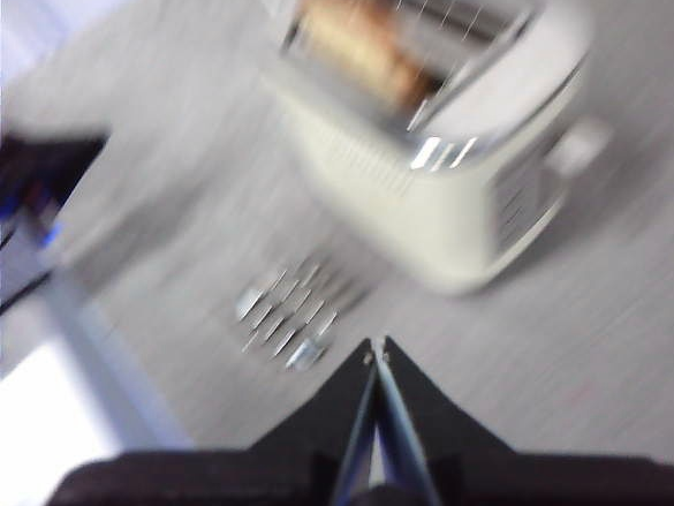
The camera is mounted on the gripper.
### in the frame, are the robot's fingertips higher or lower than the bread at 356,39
lower

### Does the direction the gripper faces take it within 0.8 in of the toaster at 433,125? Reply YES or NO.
NO

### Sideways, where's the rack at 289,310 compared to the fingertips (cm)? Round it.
9 cm left

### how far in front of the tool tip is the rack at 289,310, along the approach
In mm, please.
346 mm

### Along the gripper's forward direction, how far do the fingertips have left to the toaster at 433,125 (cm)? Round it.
25 cm

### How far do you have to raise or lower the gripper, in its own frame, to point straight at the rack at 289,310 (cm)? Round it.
17 cm down

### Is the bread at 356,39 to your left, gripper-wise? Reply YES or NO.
YES

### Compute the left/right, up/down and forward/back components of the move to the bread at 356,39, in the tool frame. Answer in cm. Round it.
2 cm left / 8 cm up / 32 cm forward

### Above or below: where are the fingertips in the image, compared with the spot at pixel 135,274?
below

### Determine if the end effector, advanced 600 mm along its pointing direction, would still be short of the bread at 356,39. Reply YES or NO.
NO

